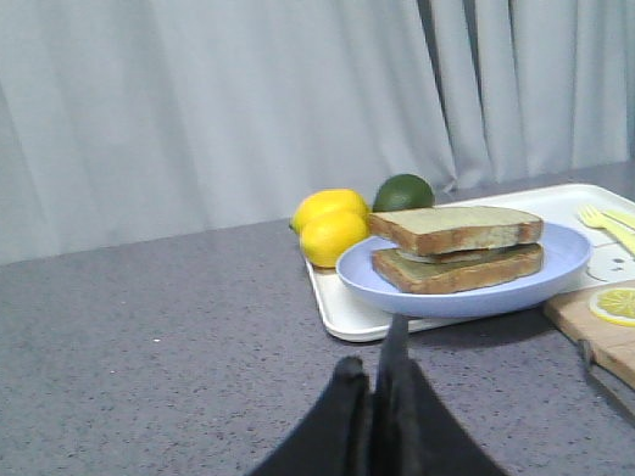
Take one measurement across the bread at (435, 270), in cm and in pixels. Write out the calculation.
Real size ≈ 14.6 cm
Endpoints: (377, 272), (540, 267)
Size in the image = sqrt((540 - 377)^2 + (272 - 267)^2) = 163 px
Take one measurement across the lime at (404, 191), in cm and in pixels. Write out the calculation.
Real size ≈ 6.2 cm
Endpoints: (376, 195), (431, 188)
Size in the image = sqrt((431 - 376)^2 + (195 - 188)^2) = 55 px
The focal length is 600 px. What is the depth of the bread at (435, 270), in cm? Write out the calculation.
Depth = focal length * real size / size in the image = 600 * 14.6 / 163 = 53.7 cm
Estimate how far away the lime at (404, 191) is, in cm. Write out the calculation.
Depth = focal length * real size / size in the image = 600 * 6.2 / 55 = 67.6 cm
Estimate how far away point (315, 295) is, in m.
0.57
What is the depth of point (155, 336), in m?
0.53
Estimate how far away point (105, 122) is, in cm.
69.7
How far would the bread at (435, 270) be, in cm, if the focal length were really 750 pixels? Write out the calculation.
Depth = focal length * real size / size in the image = 750 * 14.6 / 163 = 67.2 cm
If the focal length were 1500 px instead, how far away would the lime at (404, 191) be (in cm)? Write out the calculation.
Depth = focal length * real size / size in the image = 1500 * 6.2 / 55 = 169.1 cm
